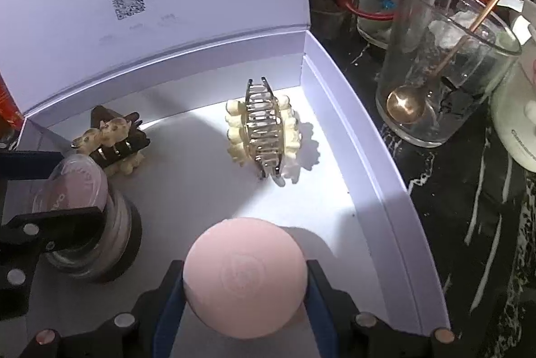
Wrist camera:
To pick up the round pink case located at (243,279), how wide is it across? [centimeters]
Probably around 4.9 centimeters.
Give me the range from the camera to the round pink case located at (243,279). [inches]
4.1 inches from the camera.
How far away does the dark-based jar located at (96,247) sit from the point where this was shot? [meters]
About 0.138 meters.
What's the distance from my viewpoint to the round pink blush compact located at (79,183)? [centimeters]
Approximately 14.6 centimeters.
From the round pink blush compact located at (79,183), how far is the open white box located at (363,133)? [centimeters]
That's roughly 16.5 centimeters.
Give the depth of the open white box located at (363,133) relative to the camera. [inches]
The camera is 5.4 inches from the open white box located at (363,133).
